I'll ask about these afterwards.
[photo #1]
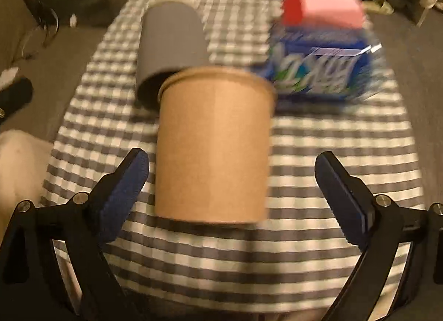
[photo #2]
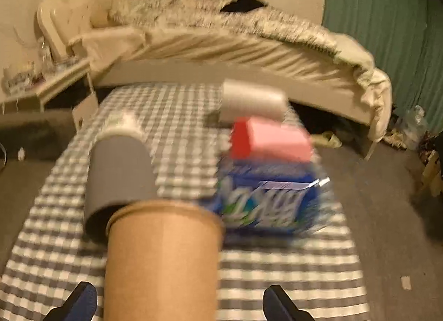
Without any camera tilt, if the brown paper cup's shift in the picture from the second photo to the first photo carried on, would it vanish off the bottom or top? top
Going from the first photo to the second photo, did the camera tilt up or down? up
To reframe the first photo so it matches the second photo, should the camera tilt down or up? up
